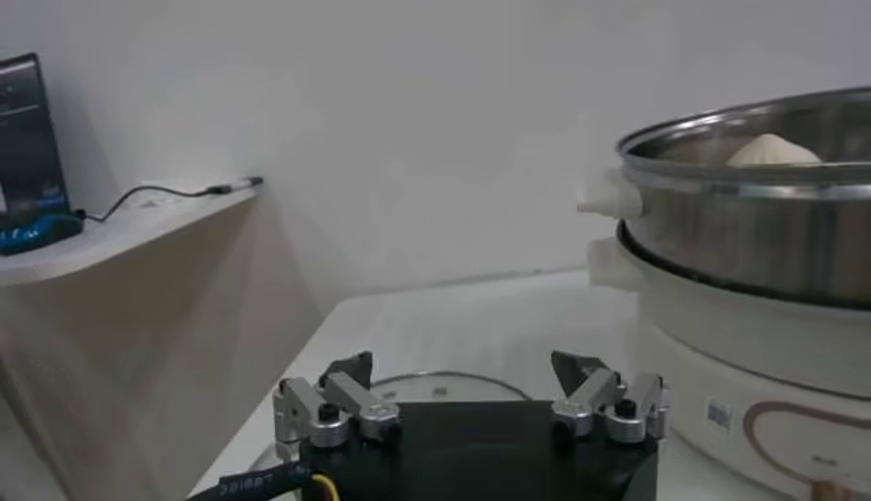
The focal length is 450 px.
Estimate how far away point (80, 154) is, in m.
0.74
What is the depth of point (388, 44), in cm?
61.4
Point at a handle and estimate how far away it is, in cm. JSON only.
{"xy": [609, 195], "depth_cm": 32.1}
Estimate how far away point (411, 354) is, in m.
0.54
